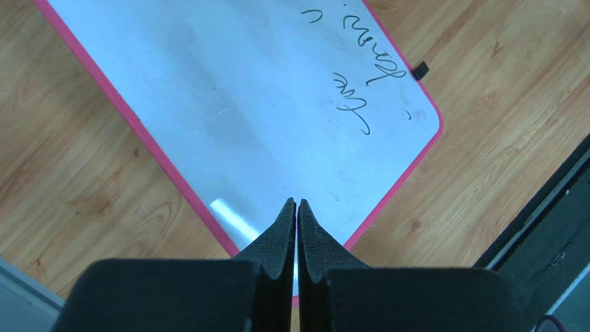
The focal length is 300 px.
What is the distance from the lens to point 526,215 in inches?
17.47

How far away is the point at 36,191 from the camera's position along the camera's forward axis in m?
0.327

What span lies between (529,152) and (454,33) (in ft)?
0.679

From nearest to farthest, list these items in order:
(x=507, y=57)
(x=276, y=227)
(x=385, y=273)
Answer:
(x=385, y=273) → (x=276, y=227) → (x=507, y=57)

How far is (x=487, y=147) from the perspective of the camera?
1.379ft

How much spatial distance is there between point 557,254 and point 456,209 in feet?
0.632

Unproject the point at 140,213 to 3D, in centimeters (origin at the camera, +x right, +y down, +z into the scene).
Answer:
(-17.7, 5.5, 34.8)

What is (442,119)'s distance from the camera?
40.4cm

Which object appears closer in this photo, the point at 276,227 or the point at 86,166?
the point at 276,227

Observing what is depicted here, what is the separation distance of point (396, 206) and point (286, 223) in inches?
12.70

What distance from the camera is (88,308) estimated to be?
0.032 m

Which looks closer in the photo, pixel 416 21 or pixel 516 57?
pixel 416 21

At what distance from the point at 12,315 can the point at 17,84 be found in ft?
0.827

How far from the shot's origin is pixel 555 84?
0.430 meters

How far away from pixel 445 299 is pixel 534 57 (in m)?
0.528

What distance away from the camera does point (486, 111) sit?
1.360ft

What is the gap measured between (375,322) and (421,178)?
1.340 feet

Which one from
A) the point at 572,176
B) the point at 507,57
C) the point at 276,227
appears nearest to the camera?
the point at 276,227

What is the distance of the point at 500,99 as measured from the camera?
1.367 feet

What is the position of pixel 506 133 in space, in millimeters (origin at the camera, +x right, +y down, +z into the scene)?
(300, -45, 423)

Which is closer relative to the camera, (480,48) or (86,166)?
(86,166)

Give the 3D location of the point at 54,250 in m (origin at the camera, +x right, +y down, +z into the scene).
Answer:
(-0.267, 0.094, 0.336)

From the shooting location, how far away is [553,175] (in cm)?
44.5
